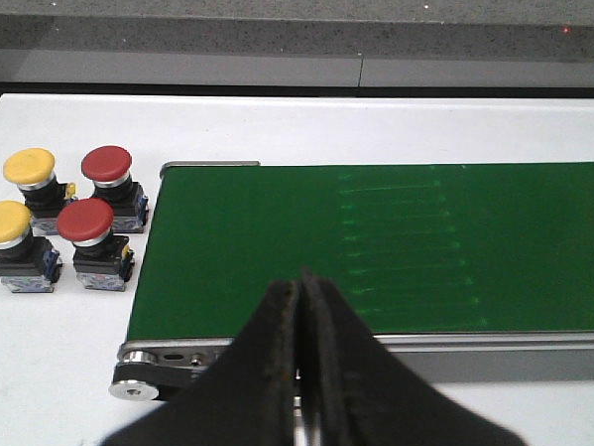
sensor-to-spot at column 502, row 325 distance: 304 millimetres.
line length the spot at column 274, row 418 to the spot at column 376, row 109: 520 millimetres.
the spot at column 343, row 374 z-depth: 72 millimetres.
measured depth of the spot at column 274, row 418: 61 millimetres.
